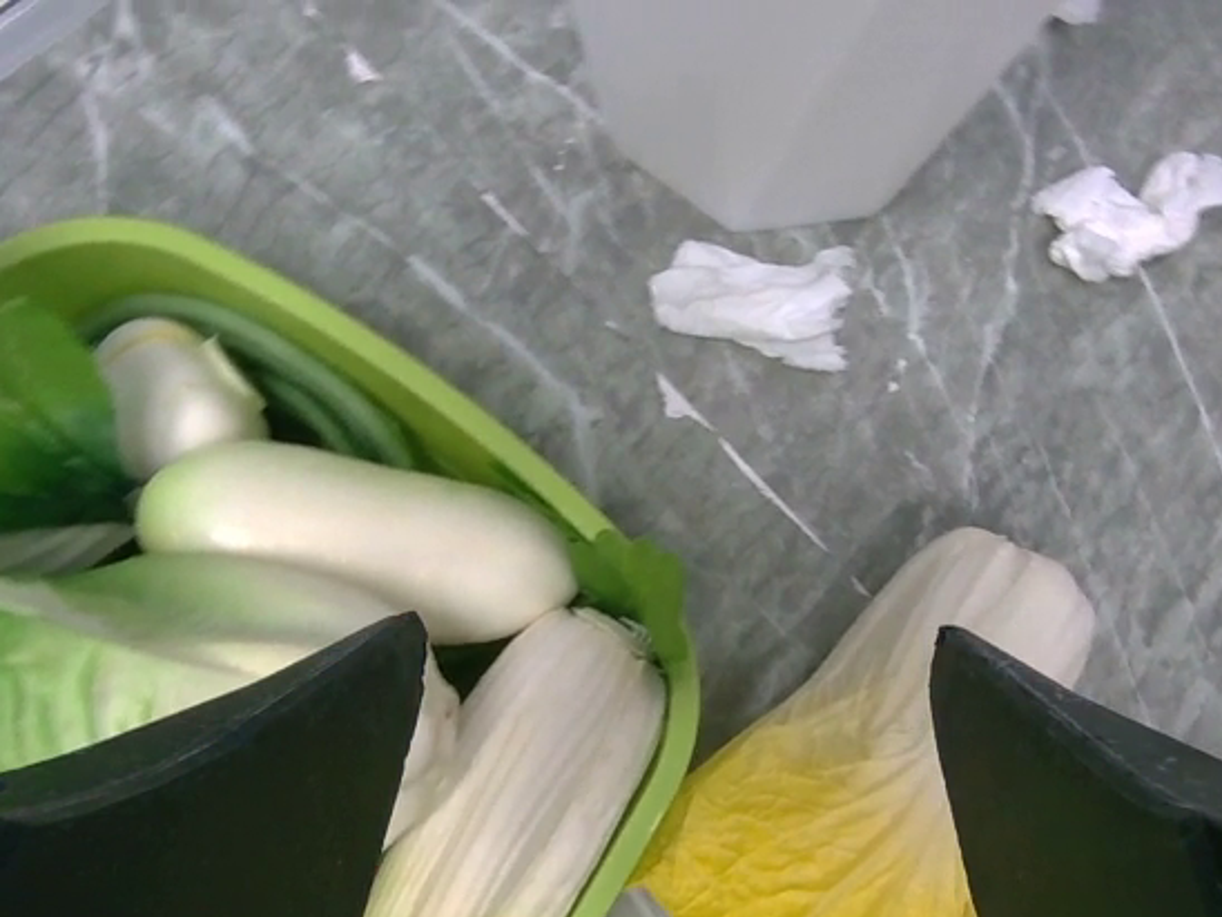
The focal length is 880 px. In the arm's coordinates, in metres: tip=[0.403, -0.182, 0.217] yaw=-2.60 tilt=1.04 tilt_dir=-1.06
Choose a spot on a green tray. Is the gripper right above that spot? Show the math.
Green tray: at (134, 242)
Spot straight below the gripper: (670, 659)
Error right in the picture ≈ -0.171 m
Error up in the picture ≈ 0.126 m
Picture right, in the arm's axes = (cos(yaw), sin(yaw)) = (cos(-2.60), sin(-2.60)) = (-0.857, -0.516)
Picture up, in the arm's axes = (-sin(yaw), cos(yaw)) = (0.516, -0.857)
Move = error right × picture right + error up × picture up = -0.171 × (-0.857, -0.516) + 0.126 × (0.516, -0.857) = (0.212, -0.020) m
Goal = tip + move = (0.403, -0.182) + (0.212, -0.020) = (0.615, -0.202) m
Distance to move = √(0.212² + (-0.020)²) = 0.213 m
Lined up (within 0.02 m)? 0.213 ≥ 0.02, so no
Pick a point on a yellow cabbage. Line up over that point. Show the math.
Yellow cabbage: at (826, 893)
Spot straight below the gripper: (670, 659)
Error right in the picture ≈ 0.046 m
Error up in the picture ≈ -0.066 m
Picture right, in the arm's axes = (cos(yaw), sin(yaw)) = (cos(-2.60), sin(-2.60)) = (-0.857, -0.516)
Picture up, in the arm's axes = (-sin(yaw), cos(yaw)) = (0.516, -0.857)
Move = error right × picture right + error up × picture up = 0.046 × (-0.857, -0.516) + (-0.066) × (0.516, -0.857) = (-0.073, 0.033) m
Goal = tip + move = (0.403, -0.182) + (-0.073, 0.033) = (0.330, -0.149) m
Distance to move = √((-0.073)² + 0.033²) = 0.080 m
Lined up before moving (within 0.02 m)? 0.080 ≥ 0.02, so no
